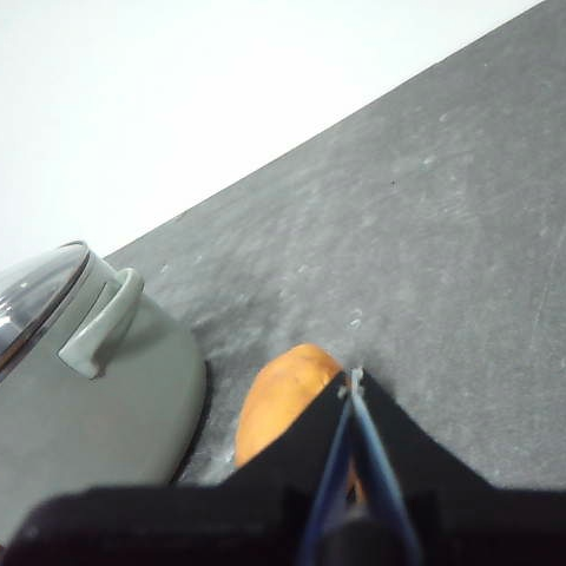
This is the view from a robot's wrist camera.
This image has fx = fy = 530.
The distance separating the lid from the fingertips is 40.3 cm.
